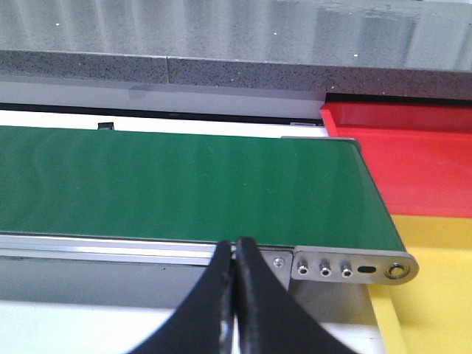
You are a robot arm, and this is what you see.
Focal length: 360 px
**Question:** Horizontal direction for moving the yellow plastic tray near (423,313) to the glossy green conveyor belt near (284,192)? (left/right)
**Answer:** Left

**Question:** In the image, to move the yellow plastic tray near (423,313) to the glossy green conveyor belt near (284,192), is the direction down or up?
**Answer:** Up

